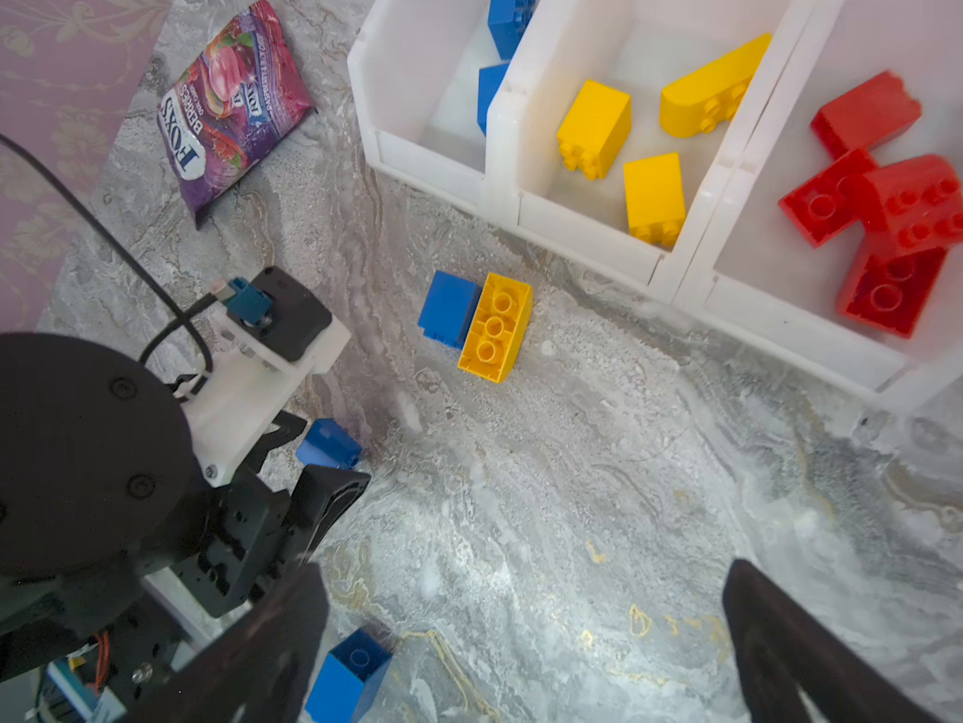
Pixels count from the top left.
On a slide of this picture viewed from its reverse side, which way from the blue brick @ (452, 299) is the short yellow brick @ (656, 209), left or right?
left
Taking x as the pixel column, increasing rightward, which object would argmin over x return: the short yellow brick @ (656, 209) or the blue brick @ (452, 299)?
the blue brick
